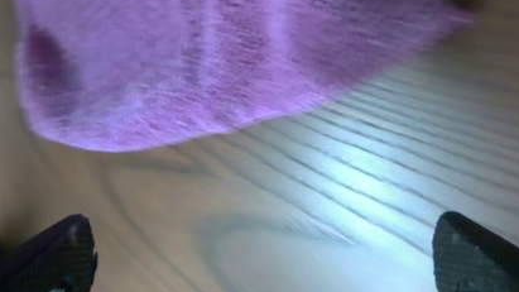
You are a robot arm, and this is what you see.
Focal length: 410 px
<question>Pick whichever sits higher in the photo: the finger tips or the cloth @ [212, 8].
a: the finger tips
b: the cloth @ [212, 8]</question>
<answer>b: the cloth @ [212, 8]</answer>
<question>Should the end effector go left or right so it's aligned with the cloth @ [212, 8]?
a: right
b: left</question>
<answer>b: left</answer>
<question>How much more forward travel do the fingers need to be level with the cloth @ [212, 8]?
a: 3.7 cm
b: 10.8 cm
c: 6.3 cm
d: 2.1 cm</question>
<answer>b: 10.8 cm</answer>
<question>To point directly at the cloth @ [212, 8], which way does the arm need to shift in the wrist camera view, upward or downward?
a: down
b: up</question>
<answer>b: up</answer>
